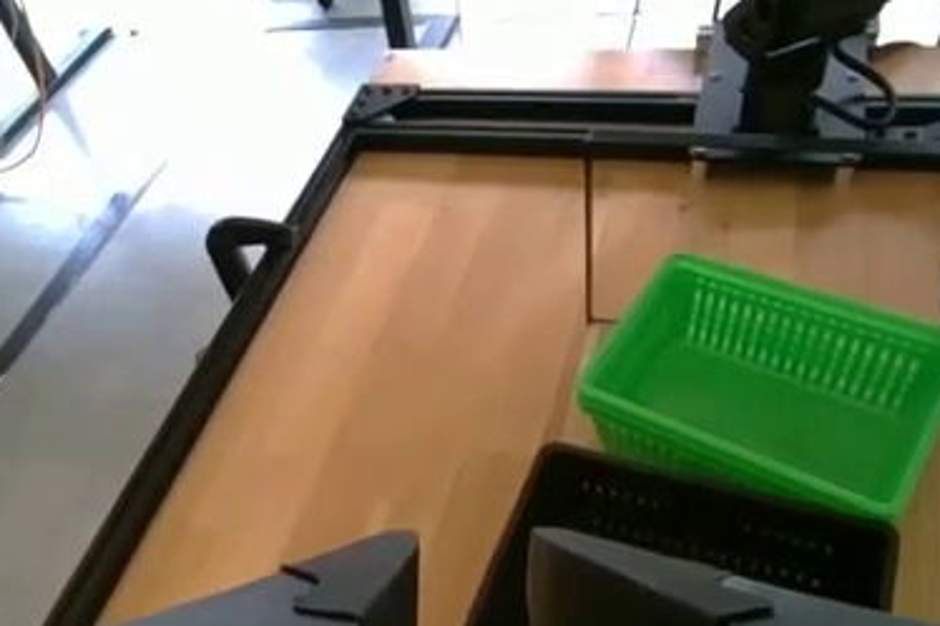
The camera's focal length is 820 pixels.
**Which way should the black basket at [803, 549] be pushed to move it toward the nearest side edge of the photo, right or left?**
right

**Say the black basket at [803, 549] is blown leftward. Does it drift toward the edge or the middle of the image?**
the middle

